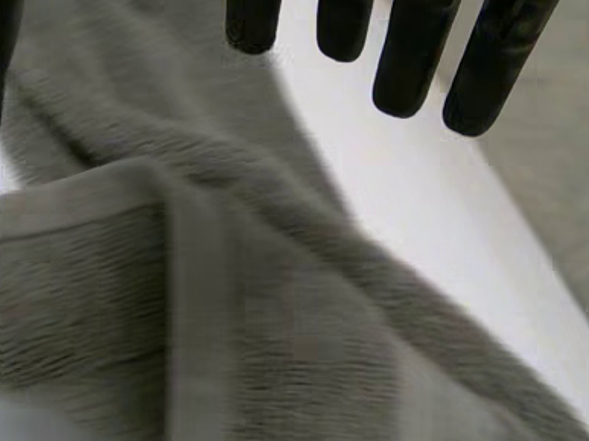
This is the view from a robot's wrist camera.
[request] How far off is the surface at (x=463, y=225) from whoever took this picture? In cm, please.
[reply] Maybe 59.5 cm.
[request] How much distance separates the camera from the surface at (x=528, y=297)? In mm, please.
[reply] Estimated at 603 mm.
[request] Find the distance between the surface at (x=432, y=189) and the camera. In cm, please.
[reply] Somewhere near 59.8 cm.
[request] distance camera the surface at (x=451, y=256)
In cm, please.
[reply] The depth is 53.3 cm.
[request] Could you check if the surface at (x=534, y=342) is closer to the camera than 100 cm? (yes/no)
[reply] yes
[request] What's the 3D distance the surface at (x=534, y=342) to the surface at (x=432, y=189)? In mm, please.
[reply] It comes to 167 mm.
